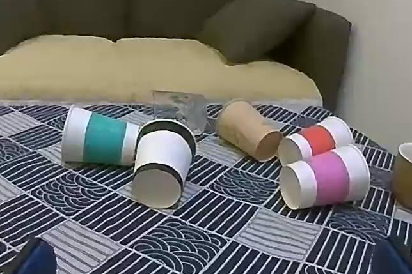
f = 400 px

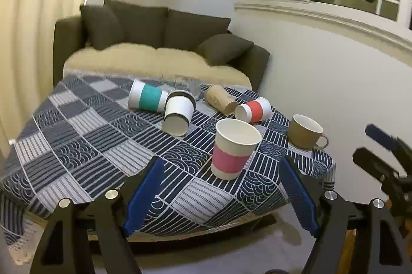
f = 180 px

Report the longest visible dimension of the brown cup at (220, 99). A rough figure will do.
I'd say 105 millimeters.
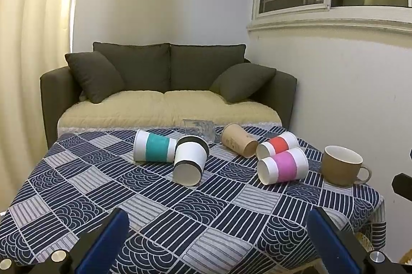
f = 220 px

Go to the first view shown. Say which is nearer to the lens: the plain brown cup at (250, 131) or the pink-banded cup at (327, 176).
Closer: the pink-banded cup
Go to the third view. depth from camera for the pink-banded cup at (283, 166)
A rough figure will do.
436 millimeters.
